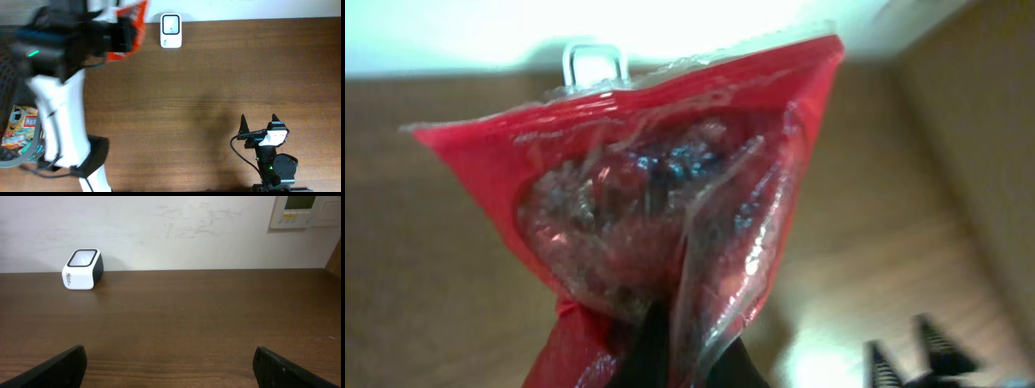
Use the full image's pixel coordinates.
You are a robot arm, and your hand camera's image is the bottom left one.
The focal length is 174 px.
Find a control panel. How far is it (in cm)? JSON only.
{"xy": [303, 211], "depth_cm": 53.9}
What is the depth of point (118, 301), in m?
0.452
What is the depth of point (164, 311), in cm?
41.1
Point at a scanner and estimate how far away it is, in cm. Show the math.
Position in the image: (82, 269)
Edges: (63, 269), (103, 269)
Size in the image = 103 - 63 = 40 px
Physical size ≈ 11.6 cm
Depth = focal length · physical size / size in the image = 174 · 11.6 / 40 = 50.5 cm
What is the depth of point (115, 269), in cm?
63.0
